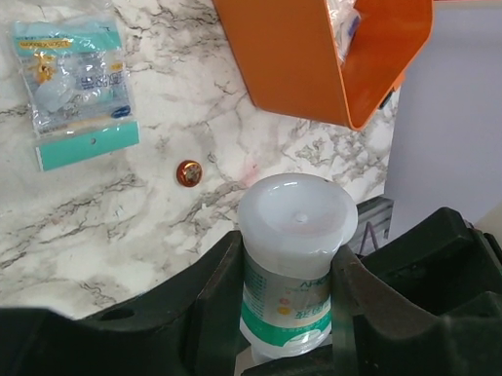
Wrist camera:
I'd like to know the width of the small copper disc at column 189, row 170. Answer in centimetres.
That'd be about 2.5 cm.
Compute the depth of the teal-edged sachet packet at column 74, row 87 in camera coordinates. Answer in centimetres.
It's 25.4 cm away.
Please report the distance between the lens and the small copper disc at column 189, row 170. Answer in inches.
The camera is 14.2 in from the small copper disc at column 189, row 170.
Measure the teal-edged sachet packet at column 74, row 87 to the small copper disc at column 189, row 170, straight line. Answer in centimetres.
Looks like 12.7 cm.
